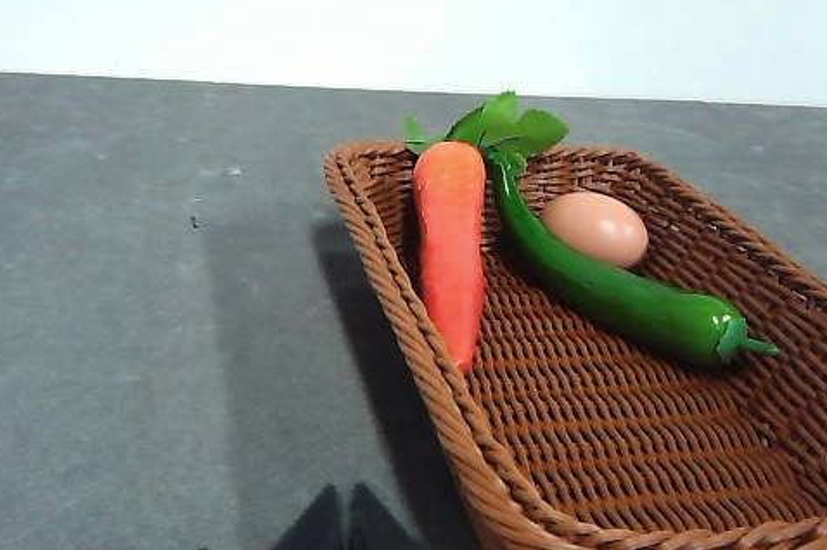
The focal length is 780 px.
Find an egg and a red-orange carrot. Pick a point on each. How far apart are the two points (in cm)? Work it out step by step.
Egg: at (594, 227), depth ~ 41.5 cm
Red-orange carrot: at (452, 246), depth ~ 36.9 cm
Offset across the image ~ 8.2 cm
Depth offset = 41.5 - 36.9 = 4.6 cm
Total distance = sqrt(offset across the image**2 + depth offset**2) = sqrt(8.2**2 + 4.6**2) = 9.4 cm
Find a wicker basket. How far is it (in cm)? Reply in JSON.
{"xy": [594, 438], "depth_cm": 32.2}
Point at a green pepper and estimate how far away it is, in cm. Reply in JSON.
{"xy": [611, 291], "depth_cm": 37.8}
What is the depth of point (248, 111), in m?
0.66
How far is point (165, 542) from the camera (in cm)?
27.0
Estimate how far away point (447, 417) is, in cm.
24.1
